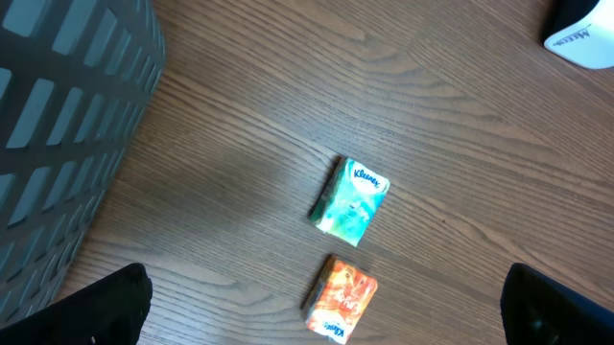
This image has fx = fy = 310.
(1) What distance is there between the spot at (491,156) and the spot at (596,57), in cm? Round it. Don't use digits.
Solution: Fifteen centimetres.
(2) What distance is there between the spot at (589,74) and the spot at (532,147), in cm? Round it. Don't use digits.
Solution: Eleven centimetres.
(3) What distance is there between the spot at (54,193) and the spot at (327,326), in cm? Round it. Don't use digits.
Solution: Twenty-six centimetres.
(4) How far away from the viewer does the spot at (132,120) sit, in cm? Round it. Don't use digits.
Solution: Twenty-five centimetres.
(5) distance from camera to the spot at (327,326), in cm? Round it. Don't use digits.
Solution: Thirty-one centimetres.
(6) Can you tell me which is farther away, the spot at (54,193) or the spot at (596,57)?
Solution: The spot at (596,57).
